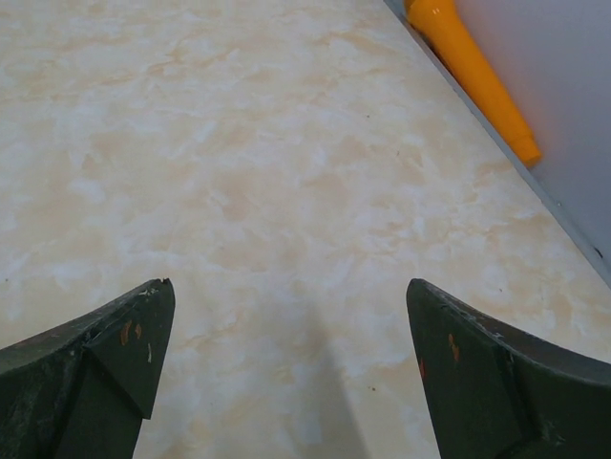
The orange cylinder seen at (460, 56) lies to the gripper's right.
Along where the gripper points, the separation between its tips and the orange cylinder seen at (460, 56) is 30.7 cm.
